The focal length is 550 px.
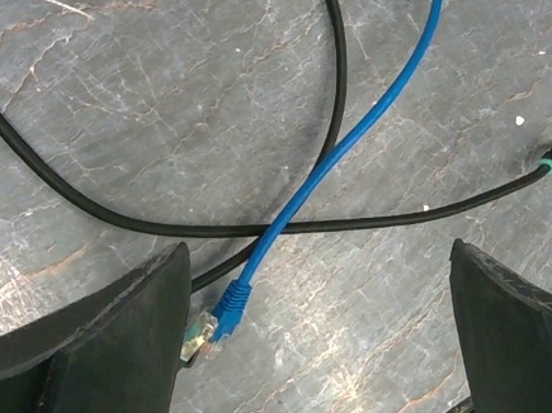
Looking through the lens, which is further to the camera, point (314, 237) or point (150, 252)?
point (314, 237)

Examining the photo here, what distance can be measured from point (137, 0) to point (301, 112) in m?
0.10

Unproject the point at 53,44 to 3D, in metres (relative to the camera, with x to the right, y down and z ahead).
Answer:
(-0.109, -0.080, 0.279)

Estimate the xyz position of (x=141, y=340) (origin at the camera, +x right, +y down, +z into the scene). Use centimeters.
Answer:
(-2.6, 2.6, 11.0)

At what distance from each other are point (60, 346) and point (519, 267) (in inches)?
13.44

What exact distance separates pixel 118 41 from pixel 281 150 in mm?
102

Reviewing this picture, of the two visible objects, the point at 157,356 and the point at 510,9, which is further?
the point at 510,9

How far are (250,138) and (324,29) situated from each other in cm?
8.1

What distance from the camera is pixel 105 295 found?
0.357 ft

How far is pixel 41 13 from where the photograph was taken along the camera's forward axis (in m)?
0.28

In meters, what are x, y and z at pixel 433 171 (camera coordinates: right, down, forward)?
(0.101, -0.022, 0.343)

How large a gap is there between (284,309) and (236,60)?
14.2 centimetres

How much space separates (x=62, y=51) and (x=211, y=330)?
160 millimetres

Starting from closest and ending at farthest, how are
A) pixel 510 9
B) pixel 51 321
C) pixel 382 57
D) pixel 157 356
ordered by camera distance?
pixel 51 321, pixel 157 356, pixel 382 57, pixel 510 9

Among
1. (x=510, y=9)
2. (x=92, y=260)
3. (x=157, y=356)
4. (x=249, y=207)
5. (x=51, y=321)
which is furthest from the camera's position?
(x=510, y=9)

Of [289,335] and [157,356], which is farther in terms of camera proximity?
[289,335]

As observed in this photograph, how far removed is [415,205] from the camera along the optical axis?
1.110 feet

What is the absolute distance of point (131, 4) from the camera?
290 millimetres

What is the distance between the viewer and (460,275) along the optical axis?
0.440 ft

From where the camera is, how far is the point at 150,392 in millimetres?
115

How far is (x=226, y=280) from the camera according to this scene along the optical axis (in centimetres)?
30.2

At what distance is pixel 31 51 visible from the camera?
0.28 metres

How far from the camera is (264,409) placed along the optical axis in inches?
12.14
